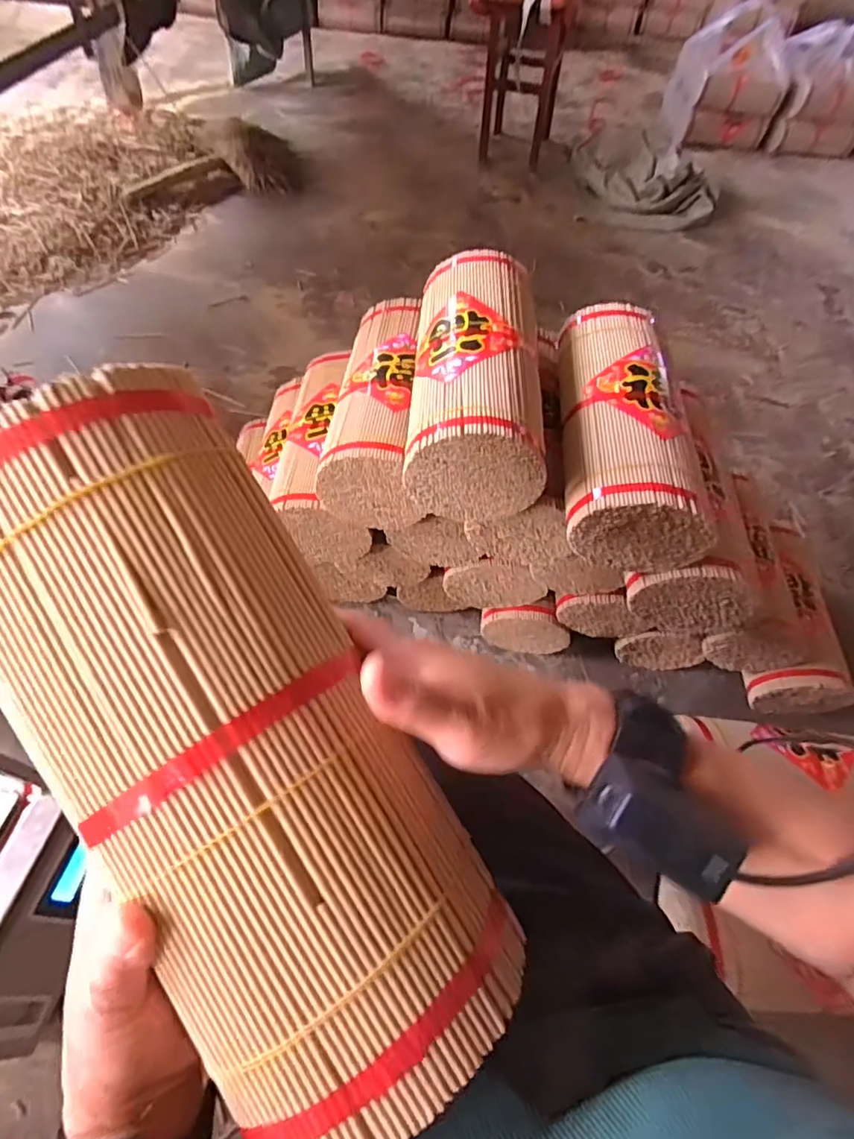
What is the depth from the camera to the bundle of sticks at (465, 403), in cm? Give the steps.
Edges: (476, 250), (476, 524)
True size across the line of sight ≈ 31.1 cm
Size in pixels = 524 − 250 = 274 px
Focal length ≈ 550 px
Depth = focal length × true size ÷ size in pixels = 550 × 31.1 ÷ 274 = 62.4 cm
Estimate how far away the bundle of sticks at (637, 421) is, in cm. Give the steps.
Edges: (608, 302), (647, 571)
True size across the line of sight ≈ 30.8 cm
Size in pixels = √((647 − 608)² + (571 − 302)²) = 272 px
Depth = focal length × true size ÷ size in pixels = 550 × 30.8 ÷ 272 = 62.3 cm
